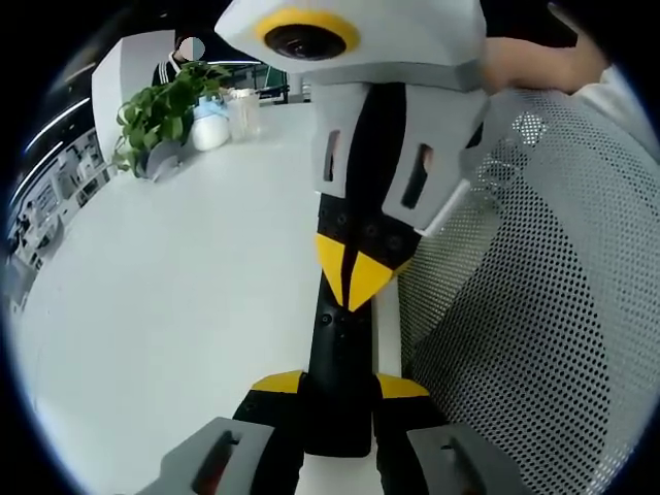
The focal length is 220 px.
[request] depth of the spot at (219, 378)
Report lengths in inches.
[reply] approx. 4.5 inches
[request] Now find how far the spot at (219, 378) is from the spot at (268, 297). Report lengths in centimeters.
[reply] approx. 7.4 centimeters
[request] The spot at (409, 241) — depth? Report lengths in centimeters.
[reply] approx. 9.5 centimeters
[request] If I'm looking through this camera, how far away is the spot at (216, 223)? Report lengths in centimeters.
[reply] approx. 22.3 centimeters
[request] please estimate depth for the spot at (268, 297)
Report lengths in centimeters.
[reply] approx. 16.2 centimeters
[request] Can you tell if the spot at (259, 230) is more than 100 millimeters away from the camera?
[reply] yep
